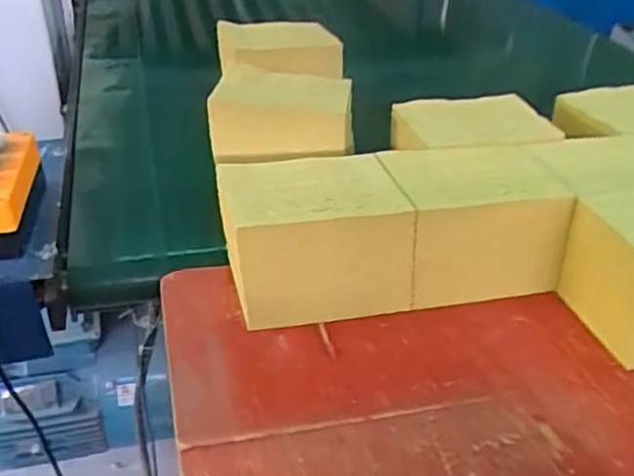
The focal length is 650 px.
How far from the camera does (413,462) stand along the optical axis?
493mm

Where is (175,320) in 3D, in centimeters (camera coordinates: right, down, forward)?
(-13.4, 7.8, 61.6)

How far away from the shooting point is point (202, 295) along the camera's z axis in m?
0.646

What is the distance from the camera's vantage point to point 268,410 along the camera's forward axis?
1.740ft

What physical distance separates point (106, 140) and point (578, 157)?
1.983ft

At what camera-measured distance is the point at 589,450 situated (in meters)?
0.512

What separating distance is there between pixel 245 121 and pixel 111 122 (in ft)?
0.923

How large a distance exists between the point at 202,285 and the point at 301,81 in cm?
32.9

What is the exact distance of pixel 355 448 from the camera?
0.496 m

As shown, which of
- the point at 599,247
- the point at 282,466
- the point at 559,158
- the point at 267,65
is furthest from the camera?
the point at 267,65

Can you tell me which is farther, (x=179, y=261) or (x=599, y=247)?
(x=179, y=261)

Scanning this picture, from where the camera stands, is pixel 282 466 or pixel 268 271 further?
pixel 268 271

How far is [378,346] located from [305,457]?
0.459ft

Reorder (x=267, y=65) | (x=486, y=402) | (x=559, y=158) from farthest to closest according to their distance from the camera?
(x=267, y=65), (x=559, y=158), (x=486, y=402)

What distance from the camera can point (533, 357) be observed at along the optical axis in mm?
599

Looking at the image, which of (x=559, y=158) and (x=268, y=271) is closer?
(x=268, y=271)

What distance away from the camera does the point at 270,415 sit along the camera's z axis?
20.66 inches

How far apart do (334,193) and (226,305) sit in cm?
15.0

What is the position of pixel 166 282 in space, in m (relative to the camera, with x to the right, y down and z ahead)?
(-0.154, 0.045, 0.665)

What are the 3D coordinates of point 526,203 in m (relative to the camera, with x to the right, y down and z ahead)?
(0.199, -0.033, 0.621)

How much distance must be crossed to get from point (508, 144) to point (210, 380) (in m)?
0.411

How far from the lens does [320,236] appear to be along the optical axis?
574 mm

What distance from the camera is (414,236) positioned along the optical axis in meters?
0.602
